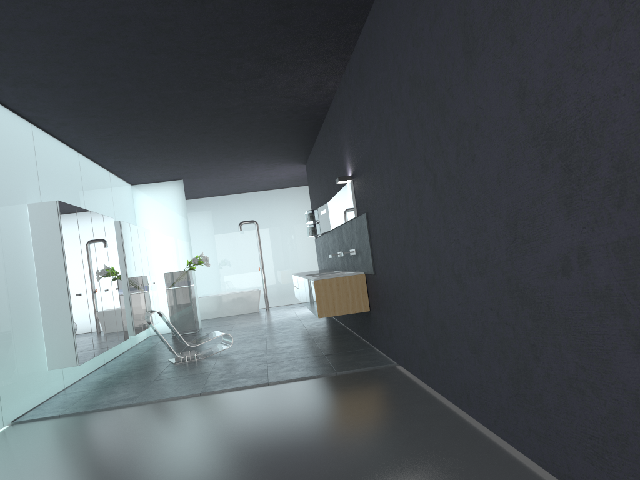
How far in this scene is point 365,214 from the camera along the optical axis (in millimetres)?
7174

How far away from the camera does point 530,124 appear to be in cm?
277

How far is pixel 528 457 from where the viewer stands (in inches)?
130

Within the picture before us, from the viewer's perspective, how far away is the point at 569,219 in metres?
2.54

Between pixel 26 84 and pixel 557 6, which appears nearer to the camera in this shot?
pixel 557 6

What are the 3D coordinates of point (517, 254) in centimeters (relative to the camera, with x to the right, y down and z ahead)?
(111, 1, 310)

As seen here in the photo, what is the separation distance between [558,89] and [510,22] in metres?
0.58

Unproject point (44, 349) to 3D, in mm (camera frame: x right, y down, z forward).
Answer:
(-3616, 1274, 7279)

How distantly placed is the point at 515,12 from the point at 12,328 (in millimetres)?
6218

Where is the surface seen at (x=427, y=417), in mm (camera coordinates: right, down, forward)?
(858, 1319, 4412)

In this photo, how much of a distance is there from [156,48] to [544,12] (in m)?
4.47

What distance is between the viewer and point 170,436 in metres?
4.83

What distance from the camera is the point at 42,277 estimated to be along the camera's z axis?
7.31 meters

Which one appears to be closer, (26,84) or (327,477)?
(327,477)

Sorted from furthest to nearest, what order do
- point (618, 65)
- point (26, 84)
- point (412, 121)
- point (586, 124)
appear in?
point (26, 84) > point (412, 121) > point (586, 124) > point (618, 65)

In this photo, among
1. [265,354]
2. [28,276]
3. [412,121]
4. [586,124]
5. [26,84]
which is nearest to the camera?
[586,124]

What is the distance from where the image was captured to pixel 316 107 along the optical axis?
896 centimetres

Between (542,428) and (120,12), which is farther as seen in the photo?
(120,12)

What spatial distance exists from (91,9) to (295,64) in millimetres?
2660

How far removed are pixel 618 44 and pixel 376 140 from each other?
410 cm

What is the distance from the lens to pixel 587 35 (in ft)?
7.35

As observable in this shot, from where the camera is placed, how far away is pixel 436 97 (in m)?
4.06

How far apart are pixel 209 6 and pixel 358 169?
2.96m
